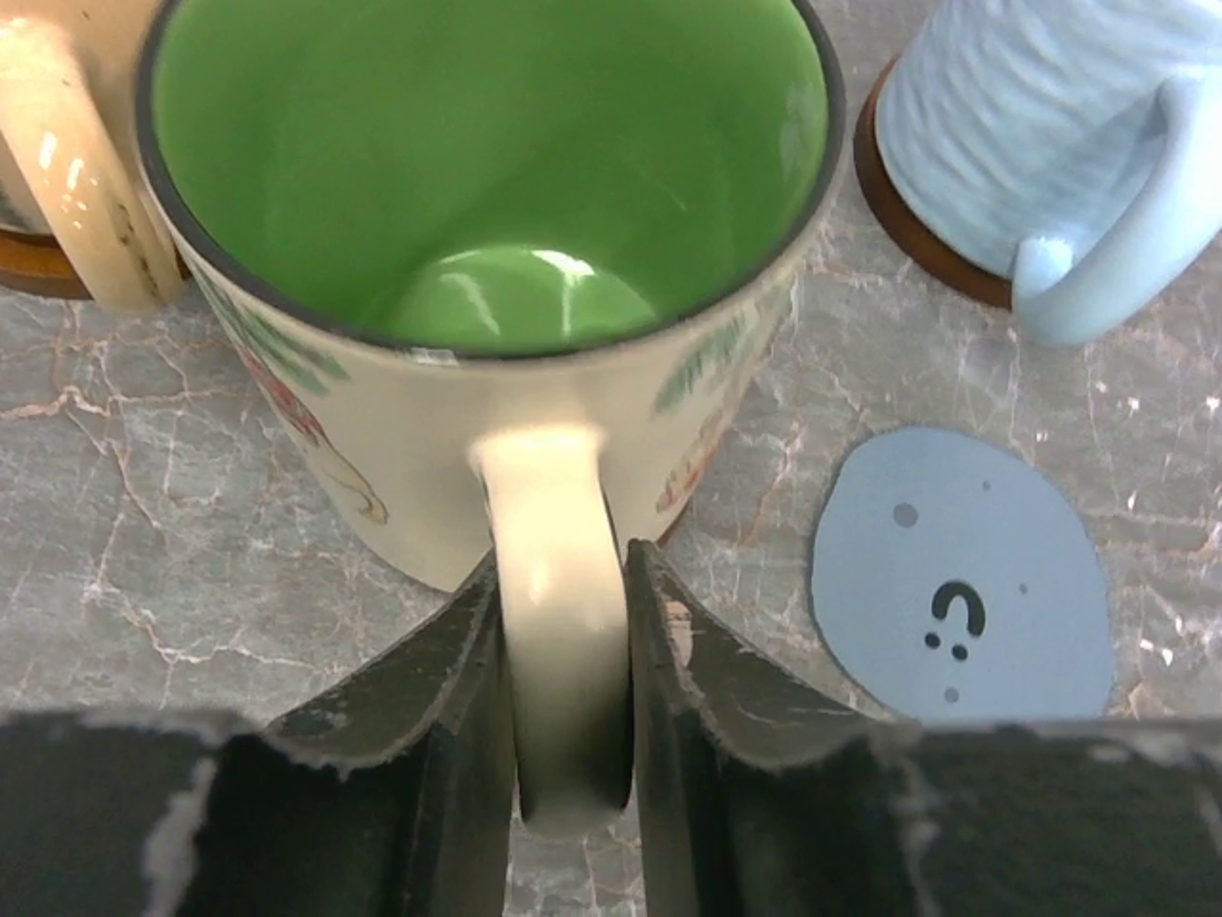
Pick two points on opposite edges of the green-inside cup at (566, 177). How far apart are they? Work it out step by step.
Actual size ~ 9.2 cm
Edge pixels: (151, 177), (829, 177)
Size in pixels = 829 - 151 = 678 px
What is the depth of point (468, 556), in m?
0.17
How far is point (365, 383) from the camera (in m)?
0.11
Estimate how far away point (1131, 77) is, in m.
0.18
